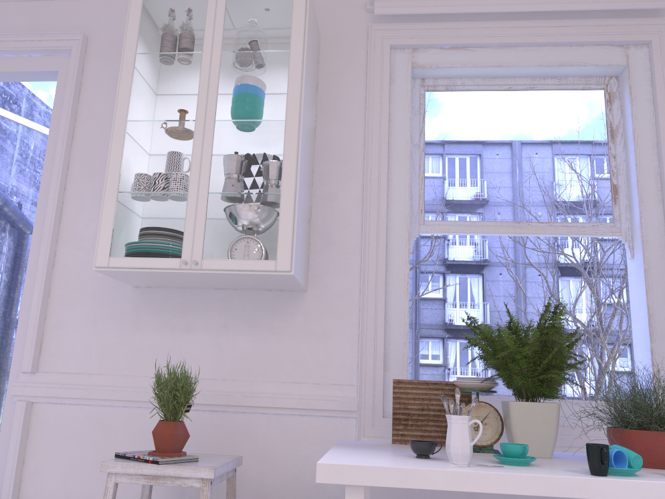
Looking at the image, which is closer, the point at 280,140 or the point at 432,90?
the point at 280,140

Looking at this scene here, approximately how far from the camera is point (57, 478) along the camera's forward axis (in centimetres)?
259

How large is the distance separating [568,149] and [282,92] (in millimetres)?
1419

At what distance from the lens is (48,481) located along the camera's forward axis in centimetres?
260

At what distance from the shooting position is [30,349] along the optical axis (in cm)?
272

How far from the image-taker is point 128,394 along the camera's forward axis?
8.62 feet

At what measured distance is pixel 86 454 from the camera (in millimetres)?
2606

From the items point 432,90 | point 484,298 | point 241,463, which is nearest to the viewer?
point 241,463

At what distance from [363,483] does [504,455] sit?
0.49 metres

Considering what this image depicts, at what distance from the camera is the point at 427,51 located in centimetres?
295

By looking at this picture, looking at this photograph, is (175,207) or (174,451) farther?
(175,207)

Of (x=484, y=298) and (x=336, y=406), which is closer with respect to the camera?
(x=336, y=406)

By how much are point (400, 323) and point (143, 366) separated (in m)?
1.17

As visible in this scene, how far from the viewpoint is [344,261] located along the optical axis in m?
2.70

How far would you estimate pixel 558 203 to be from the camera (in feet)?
9.27

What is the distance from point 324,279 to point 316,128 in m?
0.74

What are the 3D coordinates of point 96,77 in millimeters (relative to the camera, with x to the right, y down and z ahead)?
(-1219, -886, 3050)

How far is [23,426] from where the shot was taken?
262 cm

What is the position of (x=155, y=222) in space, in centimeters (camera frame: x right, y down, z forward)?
(-72, -11, 241)

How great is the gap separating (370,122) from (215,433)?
1.59m

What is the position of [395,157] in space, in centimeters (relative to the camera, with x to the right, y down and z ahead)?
(30, -44, 284)

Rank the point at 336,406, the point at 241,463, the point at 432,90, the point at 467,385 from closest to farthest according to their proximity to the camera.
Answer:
the point at 467,385
the point at 241,463
the point at 336,406
the point at 432,90

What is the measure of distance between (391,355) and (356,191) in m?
0.77
